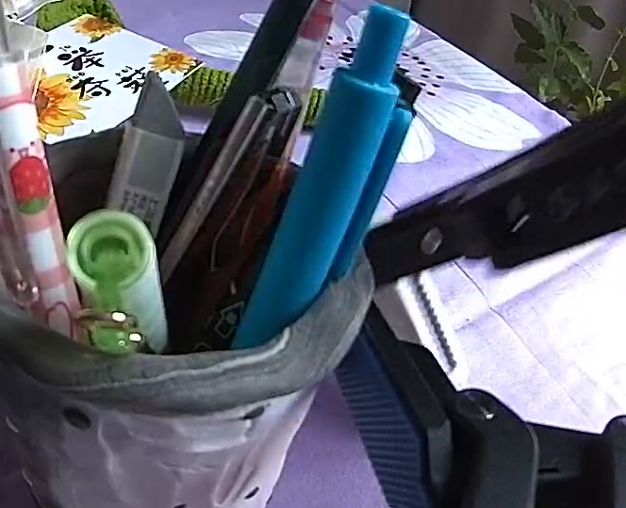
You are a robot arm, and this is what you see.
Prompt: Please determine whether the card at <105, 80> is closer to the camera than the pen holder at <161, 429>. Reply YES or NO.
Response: NO.

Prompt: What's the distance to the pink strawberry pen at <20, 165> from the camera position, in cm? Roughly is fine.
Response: 8 centimeters.

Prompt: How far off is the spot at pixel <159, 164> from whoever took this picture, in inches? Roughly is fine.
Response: 4 inches.

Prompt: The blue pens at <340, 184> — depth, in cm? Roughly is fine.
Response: 8 centimeters.

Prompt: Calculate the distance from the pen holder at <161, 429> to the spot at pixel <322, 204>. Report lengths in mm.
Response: 39 millimeters.

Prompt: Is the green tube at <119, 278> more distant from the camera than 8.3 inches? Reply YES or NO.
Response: NO.

